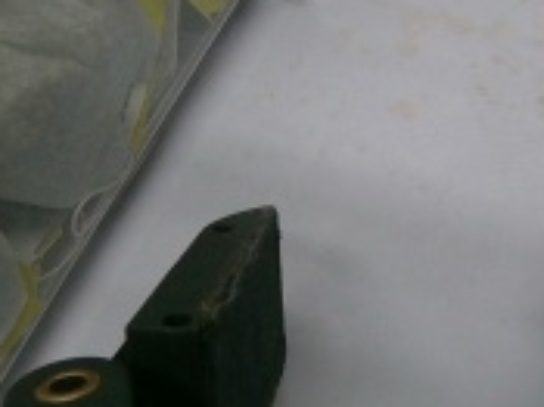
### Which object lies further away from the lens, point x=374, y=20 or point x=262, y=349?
The farther one is point x=374, y=20.

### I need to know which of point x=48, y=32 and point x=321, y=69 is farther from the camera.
Point x=321, y=69 is the farther one.

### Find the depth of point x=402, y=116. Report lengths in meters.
Roughly 0.132 meters from the viewpoint.

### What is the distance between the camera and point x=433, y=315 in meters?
Somewhere near 0.109 meters.

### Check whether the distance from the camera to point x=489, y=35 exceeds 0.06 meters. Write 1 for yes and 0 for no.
1

